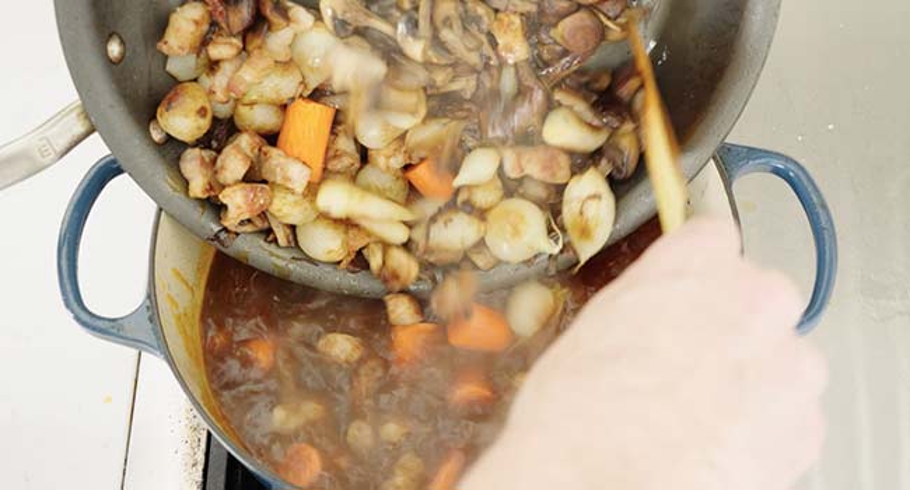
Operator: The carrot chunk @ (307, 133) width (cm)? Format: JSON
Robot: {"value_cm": 2.3}
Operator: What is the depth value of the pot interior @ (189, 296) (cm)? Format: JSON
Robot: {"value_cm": 71.7}
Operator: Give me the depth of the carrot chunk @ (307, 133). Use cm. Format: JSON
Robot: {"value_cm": 69.3}
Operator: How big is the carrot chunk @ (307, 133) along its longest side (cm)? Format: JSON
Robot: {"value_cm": 3.7}
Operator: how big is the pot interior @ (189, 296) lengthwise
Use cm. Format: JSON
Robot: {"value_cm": 25.7}
